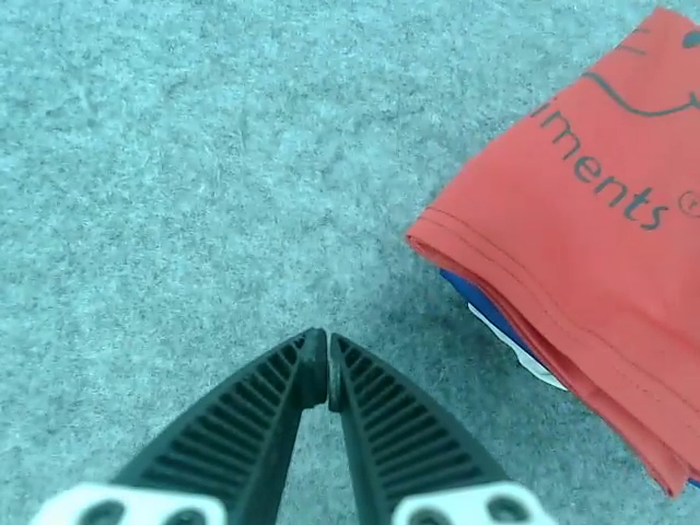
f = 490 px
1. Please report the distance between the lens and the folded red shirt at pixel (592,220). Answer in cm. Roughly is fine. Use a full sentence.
From where the picture was taken, the folded red shirt at pixel (592,220) is about 20 cm away.
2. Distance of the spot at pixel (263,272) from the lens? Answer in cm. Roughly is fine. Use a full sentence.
The camera sees the spot at pixel (263,272) at a depth of 21 cm.
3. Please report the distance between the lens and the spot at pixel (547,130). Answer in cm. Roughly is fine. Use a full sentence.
From where the picture was taken, the spot at pixel (547,130) is about 22 cm away.
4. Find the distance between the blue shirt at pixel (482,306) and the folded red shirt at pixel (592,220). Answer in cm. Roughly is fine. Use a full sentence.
The distance separating the blue shirt at pixel (482,306) and the folded red shirt at pixel (592,220) is roughly 6 cm.
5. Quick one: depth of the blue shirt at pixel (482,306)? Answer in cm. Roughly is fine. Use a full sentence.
The distance from the camera to the blue shirt at pixel (482,306) comes out to 21 cm.
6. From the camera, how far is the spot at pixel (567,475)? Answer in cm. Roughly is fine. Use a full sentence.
The spot at pixel (567,475) has a depth from the camera of 21 cm.
